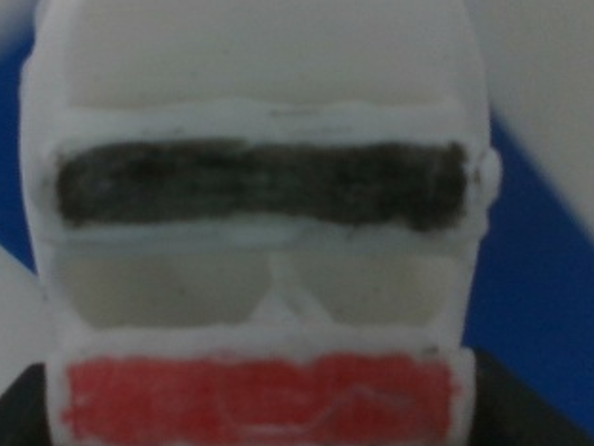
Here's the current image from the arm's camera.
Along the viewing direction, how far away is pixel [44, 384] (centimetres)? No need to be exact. 10 centimetres
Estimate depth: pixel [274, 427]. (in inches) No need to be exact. 4 inches
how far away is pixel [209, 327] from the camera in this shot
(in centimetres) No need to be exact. 9 centimetres
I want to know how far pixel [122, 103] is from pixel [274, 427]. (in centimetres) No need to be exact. 4 centimetres
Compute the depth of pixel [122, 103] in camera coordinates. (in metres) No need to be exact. 0.09 metres
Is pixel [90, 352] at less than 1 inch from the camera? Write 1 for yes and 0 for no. 0
